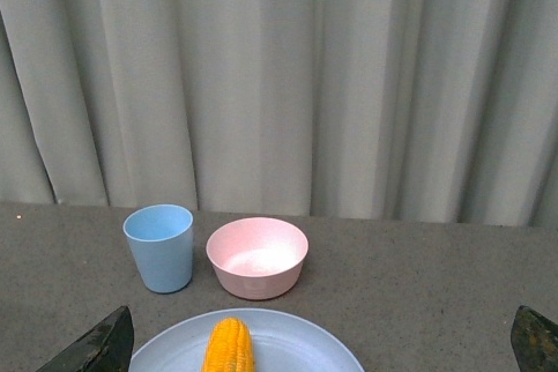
Operator: Depth of the pale pink bowl from the viewer?
Robot: The depth is 59.0 centimeters.
Operator: Edge to edge, how wide is the pale pink bowl?
Robot: roughly 11.2 centimeters
